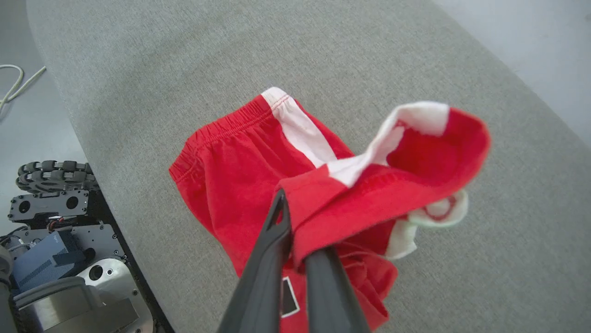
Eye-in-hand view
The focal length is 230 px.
pixel (156, 175) z distance from camera: 23.7cm
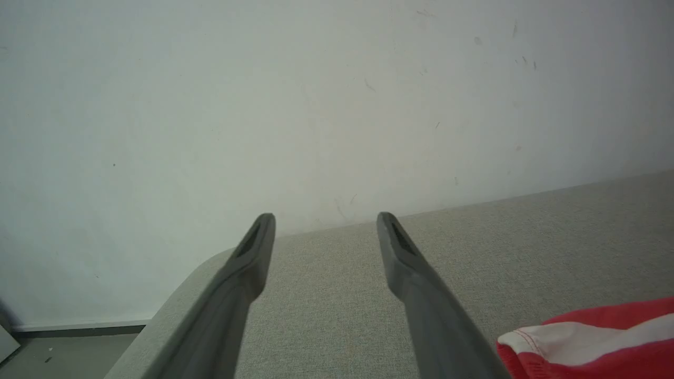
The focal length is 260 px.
pixel (264, 162) z distance from camera: 58.8cm
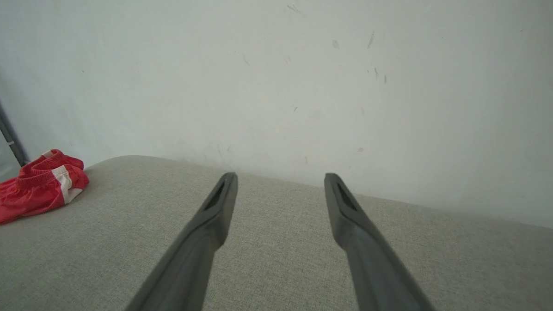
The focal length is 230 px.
pixel (232, 52) z distance from camera: 50.5cm
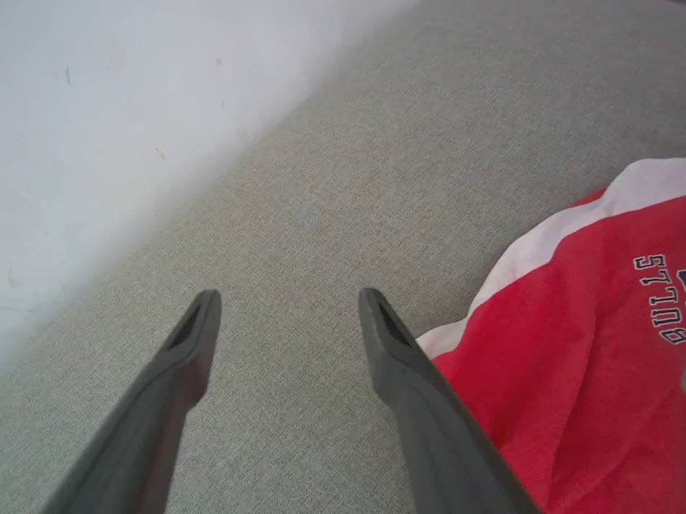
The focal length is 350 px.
pixel (210, 264) z distance from camera: 32.7cm
